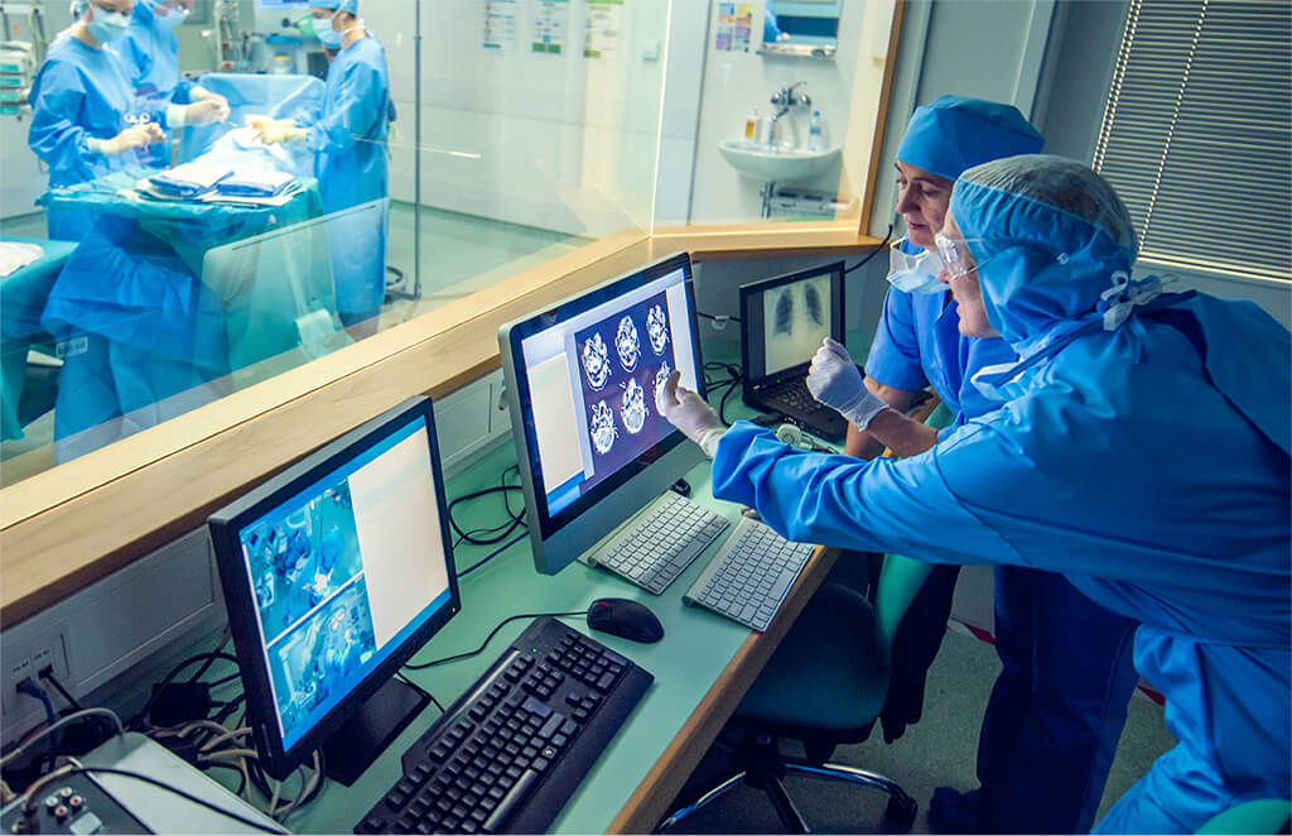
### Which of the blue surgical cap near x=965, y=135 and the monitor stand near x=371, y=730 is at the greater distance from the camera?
blue surgical cap

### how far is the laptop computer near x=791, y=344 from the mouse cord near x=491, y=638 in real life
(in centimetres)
107.4

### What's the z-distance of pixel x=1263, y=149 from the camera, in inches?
117.3

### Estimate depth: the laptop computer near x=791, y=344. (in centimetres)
233.5

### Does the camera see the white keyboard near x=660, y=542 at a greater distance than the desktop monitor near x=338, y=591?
yes

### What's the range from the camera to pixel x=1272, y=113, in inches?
115.6

